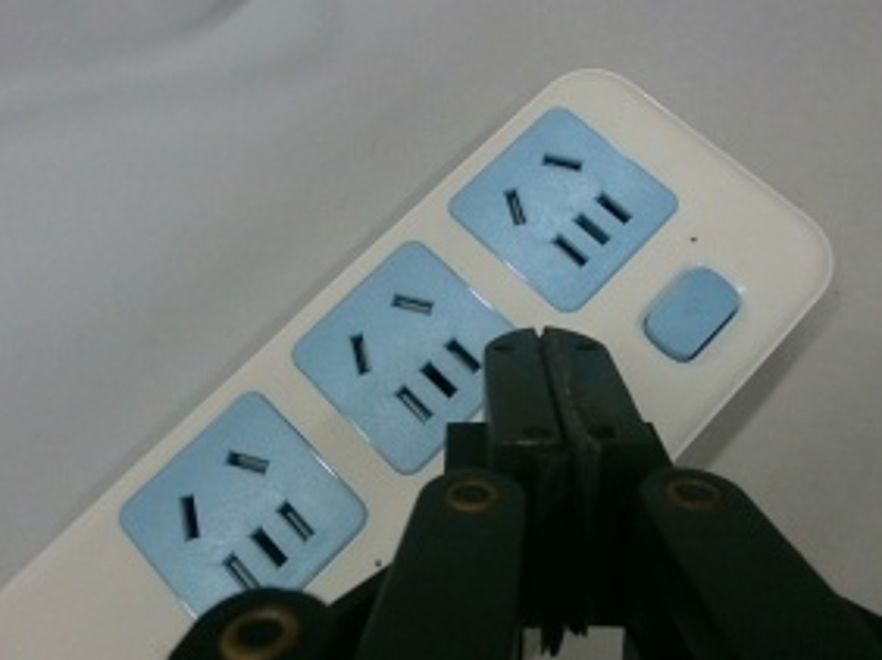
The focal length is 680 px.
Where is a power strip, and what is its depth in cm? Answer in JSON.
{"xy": [602, 233], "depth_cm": 13.5}
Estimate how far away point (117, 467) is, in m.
0.155
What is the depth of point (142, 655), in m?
0.116
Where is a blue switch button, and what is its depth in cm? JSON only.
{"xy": [692, 308], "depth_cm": 12.8}
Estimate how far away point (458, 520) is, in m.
0.062
